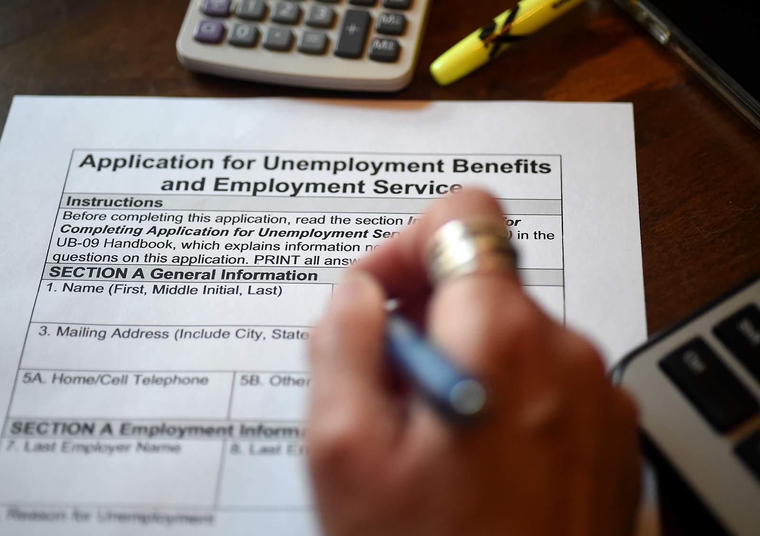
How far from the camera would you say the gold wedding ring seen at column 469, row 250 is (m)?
Close to 0.246 meters.
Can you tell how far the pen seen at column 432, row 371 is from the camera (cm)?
22.0 centimeters, roughly.
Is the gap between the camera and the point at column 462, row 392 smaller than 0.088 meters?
no
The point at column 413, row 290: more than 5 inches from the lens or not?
yes
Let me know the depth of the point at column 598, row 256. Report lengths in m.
Somewhere near 0.340 meters.
